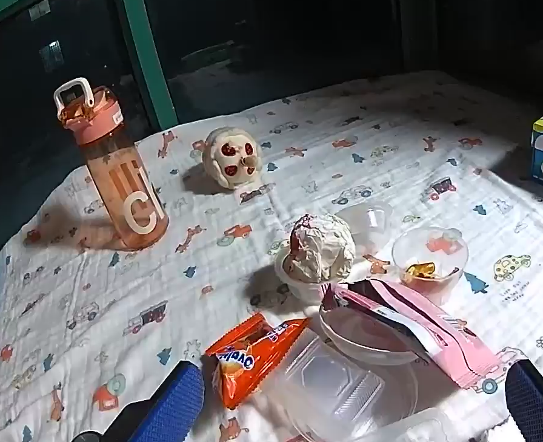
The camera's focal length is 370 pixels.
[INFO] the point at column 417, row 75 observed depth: 75.8 cm
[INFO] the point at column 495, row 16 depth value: 59.9 cm
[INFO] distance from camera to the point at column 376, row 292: 25.0 cm
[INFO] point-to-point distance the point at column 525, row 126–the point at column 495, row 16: 29.3 cm
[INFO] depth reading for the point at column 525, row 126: 51.0 cm
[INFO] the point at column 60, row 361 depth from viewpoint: 35.3 cm
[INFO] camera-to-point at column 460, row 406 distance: 21.3 cm
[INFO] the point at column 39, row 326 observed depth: 41.6 cm
